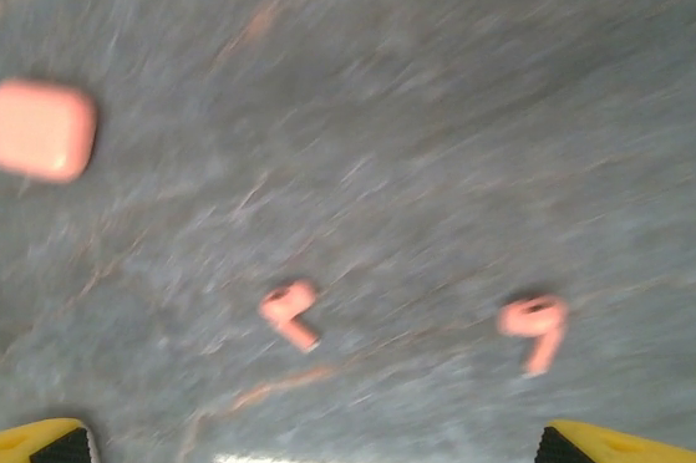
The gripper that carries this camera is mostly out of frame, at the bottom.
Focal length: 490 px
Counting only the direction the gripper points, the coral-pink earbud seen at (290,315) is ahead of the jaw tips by 11.9 centimeters.
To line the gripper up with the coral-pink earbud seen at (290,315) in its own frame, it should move 0.9 centimeters left and 4.8 centimeters down.
